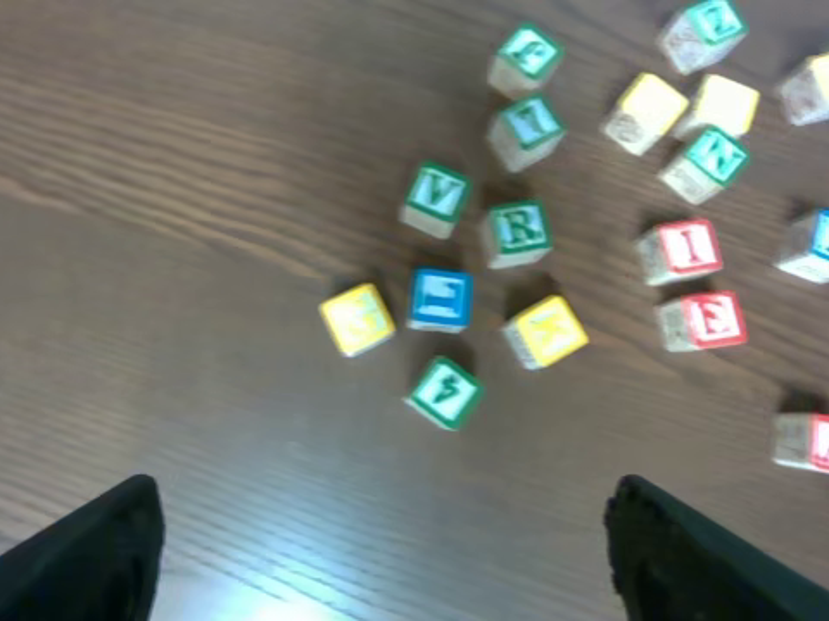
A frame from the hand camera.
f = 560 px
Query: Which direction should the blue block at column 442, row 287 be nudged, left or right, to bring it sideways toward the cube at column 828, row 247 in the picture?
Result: right
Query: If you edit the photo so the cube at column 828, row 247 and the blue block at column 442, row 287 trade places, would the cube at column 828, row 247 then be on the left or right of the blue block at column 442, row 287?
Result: left
